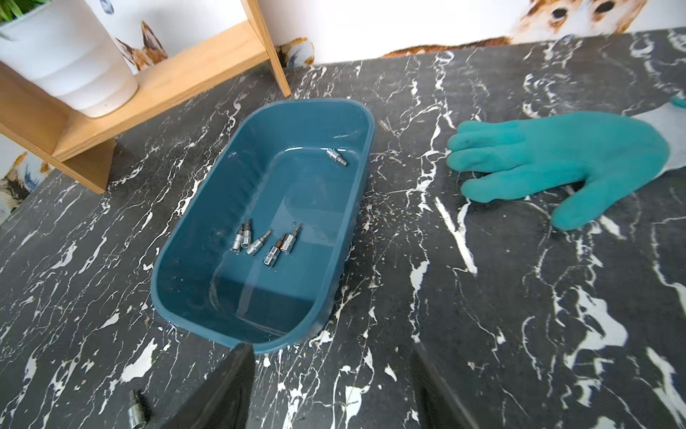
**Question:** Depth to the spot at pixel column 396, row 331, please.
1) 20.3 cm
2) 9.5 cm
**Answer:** 1

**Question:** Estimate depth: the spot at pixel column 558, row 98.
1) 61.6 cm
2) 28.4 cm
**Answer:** 2

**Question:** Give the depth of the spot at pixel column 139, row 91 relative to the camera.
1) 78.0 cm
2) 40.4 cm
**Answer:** 2

